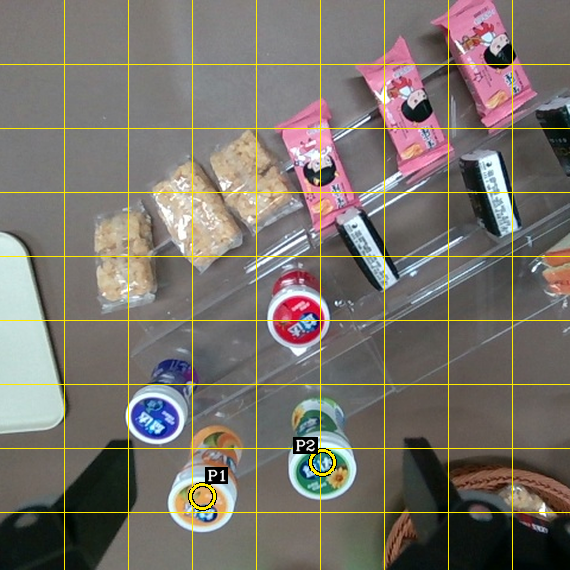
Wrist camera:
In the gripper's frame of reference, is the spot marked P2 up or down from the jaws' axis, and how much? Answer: 11.5 centimetres down.
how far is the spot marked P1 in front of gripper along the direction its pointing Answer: ~20.0 centimetres.
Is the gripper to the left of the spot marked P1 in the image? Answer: No.
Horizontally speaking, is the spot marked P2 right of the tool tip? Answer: Yes.
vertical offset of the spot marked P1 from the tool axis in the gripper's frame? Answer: 14.6 centimetres down.
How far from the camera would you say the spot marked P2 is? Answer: ~36.7 centimetres.
